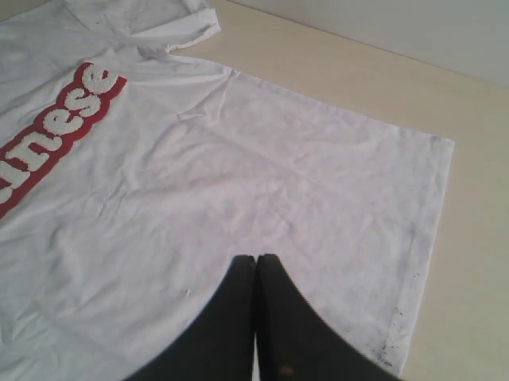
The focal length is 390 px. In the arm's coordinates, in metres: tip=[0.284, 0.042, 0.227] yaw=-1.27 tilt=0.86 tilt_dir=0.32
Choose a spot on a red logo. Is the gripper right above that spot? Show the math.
Red logo: pixel (30, 155)
Going straight down, the gripper lands at: (253, 353)
Error right in the picture ≈ -0.249 m
Error up in the picture ≈ 0.203 m
Picture right, in the arm's axes = (cos(yaw), sin(yaw)) = (cos(-1.27), sin(-1.27)) = (0.296, -0.955)
Picture up, in the arm's axes = (-sin(yaw), cos(yaw)) = (0.955, 0.296)
Move = error right · picture right + error up · picture up = -0.249 · (0.296, -0.955) + 0.203 · (0.955, 0.296) = (0.120, 0.298) m
Target = tip + move = (0.284, 0.042) + (0.120, 0.298) = (0.404, 0.340) m
Distance to move = √(0.120² + 0.298²) = 0.321 m
Lined up (within 0.02 m)? 0.321 ≥ 0.02, so no
